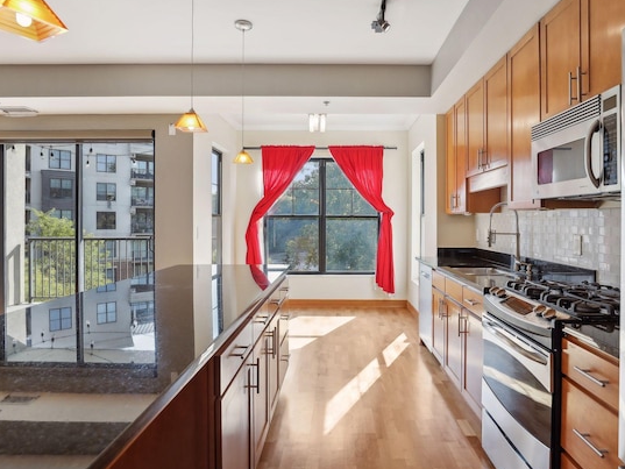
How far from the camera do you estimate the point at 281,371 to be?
293 centimetres

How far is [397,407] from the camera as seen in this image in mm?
2944

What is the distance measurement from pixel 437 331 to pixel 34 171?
465 cm

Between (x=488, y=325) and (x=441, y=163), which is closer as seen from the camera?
(x=488, y=325)

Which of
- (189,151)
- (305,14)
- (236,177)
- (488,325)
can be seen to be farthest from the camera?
(236,177)

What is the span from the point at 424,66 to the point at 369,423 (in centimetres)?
289

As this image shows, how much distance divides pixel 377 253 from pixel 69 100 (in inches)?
161

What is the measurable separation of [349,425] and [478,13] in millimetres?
2584

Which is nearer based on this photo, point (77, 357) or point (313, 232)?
point (77, 357)

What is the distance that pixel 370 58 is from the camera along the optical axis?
144 inches

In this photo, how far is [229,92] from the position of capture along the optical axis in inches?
150

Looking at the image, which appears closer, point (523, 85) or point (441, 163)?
point (523, 85)

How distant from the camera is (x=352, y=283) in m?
6.35

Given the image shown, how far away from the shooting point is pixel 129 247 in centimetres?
498

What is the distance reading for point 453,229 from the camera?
4.38 metres

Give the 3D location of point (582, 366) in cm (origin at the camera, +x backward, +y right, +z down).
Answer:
(-151, 95, 46)

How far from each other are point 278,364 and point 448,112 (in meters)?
2.95

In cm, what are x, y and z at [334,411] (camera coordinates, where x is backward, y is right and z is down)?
(-291, 15, 117)

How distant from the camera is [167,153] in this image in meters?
4.66

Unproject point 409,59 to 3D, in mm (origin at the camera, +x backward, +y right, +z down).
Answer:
(-3666, 817, -1472)

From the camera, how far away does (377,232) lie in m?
6.37

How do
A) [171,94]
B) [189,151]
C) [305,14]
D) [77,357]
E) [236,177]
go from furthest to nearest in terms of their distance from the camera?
[236,177]
[189,151]
[171,94]
[305,14]
[77,357]

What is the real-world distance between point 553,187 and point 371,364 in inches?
90.4
